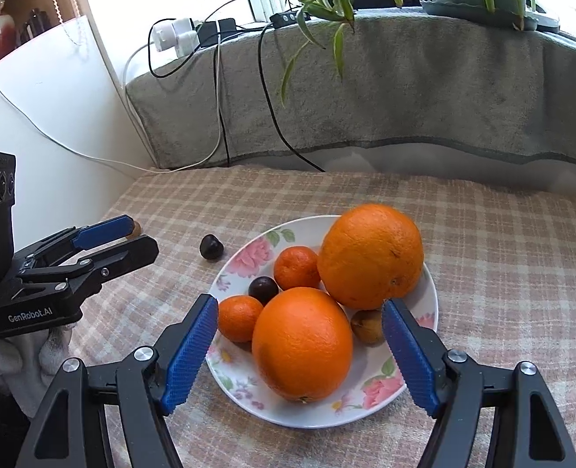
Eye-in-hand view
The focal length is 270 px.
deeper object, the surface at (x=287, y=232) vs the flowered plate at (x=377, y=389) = The surface at (x=287, y=232).
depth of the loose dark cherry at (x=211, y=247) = 29 centimeters.
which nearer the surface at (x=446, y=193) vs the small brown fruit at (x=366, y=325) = The small brown fruit at (x=366, y=325).
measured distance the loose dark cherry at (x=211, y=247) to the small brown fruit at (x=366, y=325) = 18 centimeters.
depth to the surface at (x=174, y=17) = 46 centimeters.
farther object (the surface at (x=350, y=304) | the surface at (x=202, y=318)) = The surface at (x=350, y=304).
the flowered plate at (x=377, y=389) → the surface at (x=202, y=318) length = 12 centimeters.
